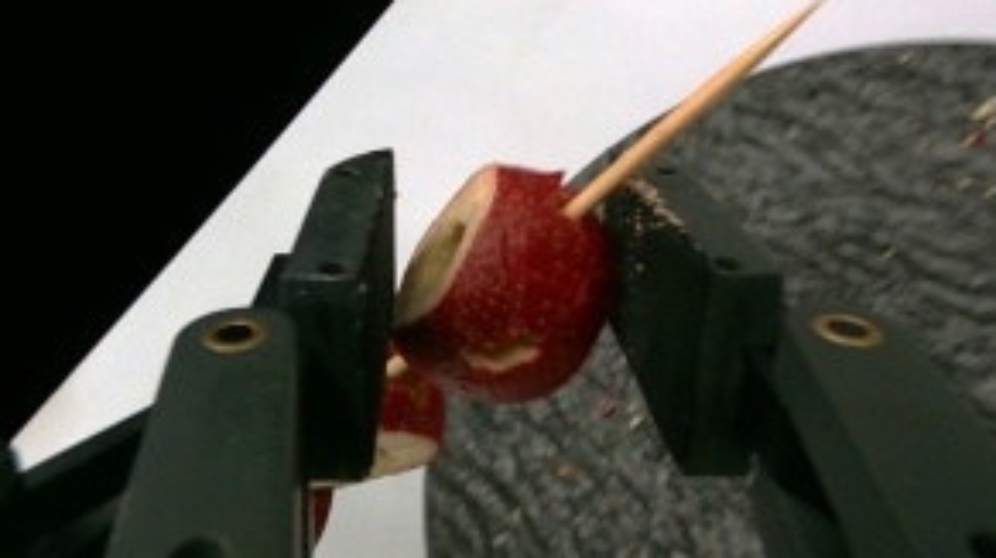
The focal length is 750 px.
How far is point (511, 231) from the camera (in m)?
0.09
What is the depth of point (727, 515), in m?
0.17
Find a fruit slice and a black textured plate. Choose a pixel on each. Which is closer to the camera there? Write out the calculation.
Fruit slice: pixel (504, 296), depth ≈ 8.9 cm
Black textured plate: pixel (994, 234), depth ≈ 17.0 cm
Comparison: 8.9 < 17.0
Answer: fruit slice
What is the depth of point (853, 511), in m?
0.05
